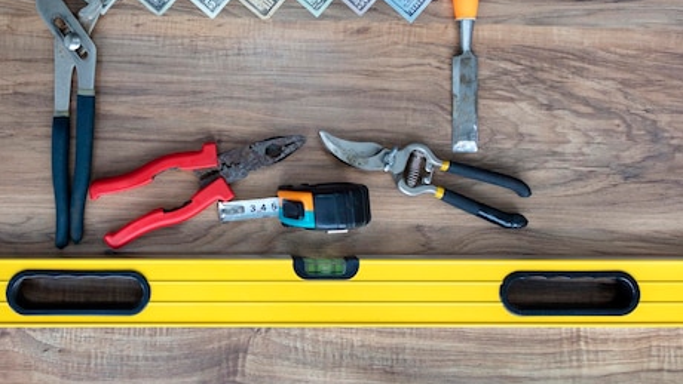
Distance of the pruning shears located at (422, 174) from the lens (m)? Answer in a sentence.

The pruning shears located at (422, 174) lie at roughly 1.034m from the camera.

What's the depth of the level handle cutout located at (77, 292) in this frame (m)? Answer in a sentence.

Looking through the camera, the level handle cutout located at (77, 292) is about 1.024m away.

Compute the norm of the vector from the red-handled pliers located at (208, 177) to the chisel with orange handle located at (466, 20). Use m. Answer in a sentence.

As the crow flies, the red-handled pliers located at (208, 177) to the chisel with orange handle located at (466, 20) is 0.302m.

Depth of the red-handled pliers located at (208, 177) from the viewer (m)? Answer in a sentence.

From the lens, the red-handled pliers located at (208, 177) are about 1.023m away.

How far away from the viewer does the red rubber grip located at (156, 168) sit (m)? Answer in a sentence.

In camera coordinates, the red rubber grip located at (156, 168) has a depth of 1.004m.

